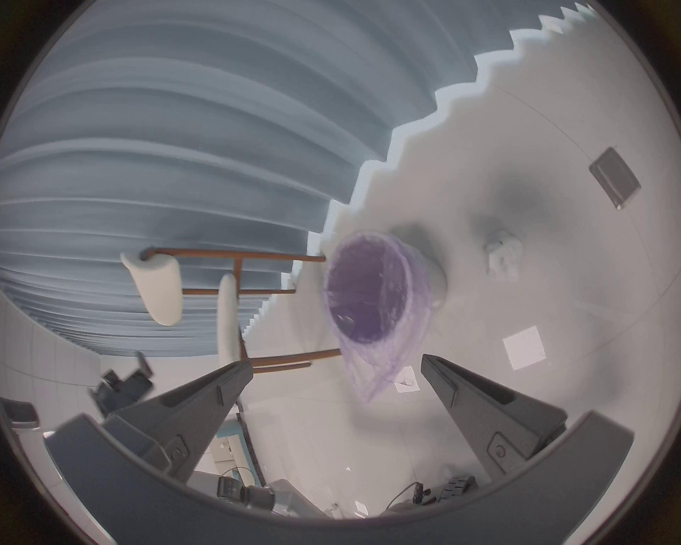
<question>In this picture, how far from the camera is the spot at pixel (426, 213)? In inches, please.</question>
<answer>19.2 in</answer>
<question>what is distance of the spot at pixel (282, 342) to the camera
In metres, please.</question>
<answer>1.203 m</answer>
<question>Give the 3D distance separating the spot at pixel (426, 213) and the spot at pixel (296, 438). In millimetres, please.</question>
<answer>1545 mm</answer>
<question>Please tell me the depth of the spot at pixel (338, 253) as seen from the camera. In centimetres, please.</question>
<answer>42.4 cm</answer>
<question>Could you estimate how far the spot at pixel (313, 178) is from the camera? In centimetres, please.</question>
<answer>56.9 cm</answer>
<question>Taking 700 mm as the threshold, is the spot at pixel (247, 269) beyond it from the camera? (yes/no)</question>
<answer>Yes</answer>
